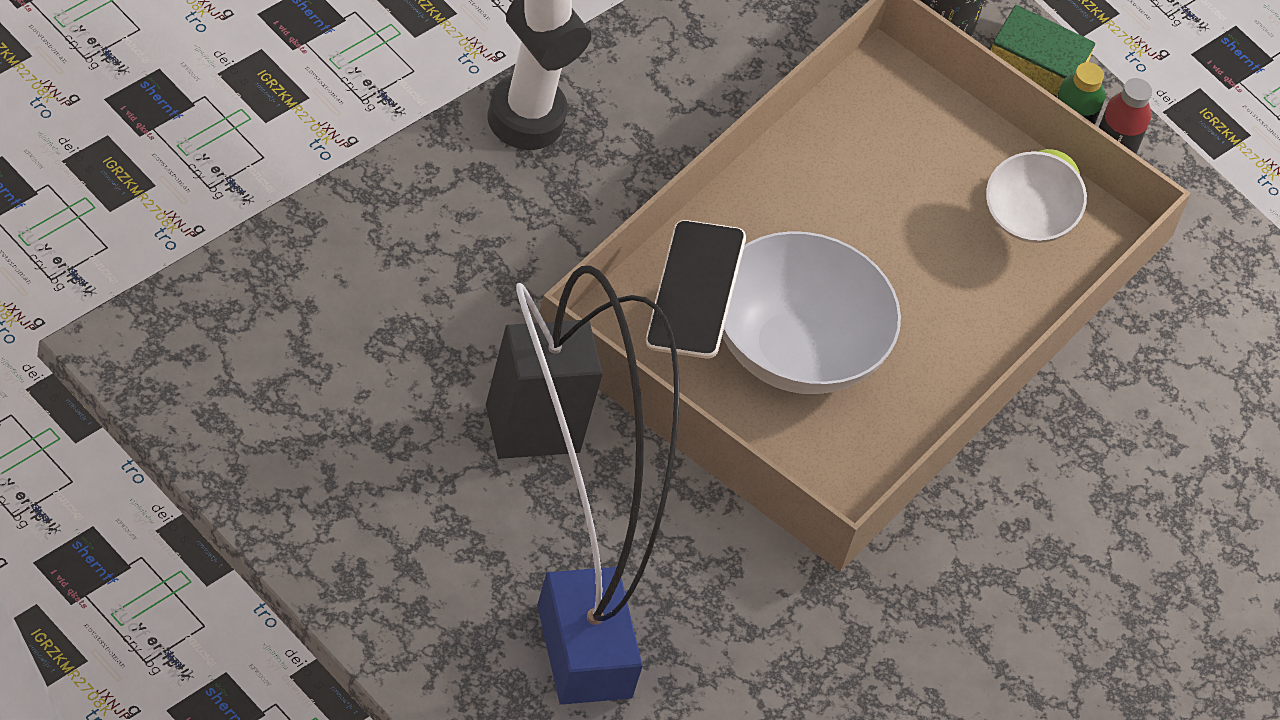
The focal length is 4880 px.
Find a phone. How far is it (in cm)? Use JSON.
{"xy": [696, 288], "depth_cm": 493.4}
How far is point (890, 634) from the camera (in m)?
4.821
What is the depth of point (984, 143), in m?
5.211
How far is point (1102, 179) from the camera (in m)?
5.193
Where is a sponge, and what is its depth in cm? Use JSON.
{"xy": [1041, 48], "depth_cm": 525.8}
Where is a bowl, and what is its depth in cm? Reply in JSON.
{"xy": [810, 313], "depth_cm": 502.9}
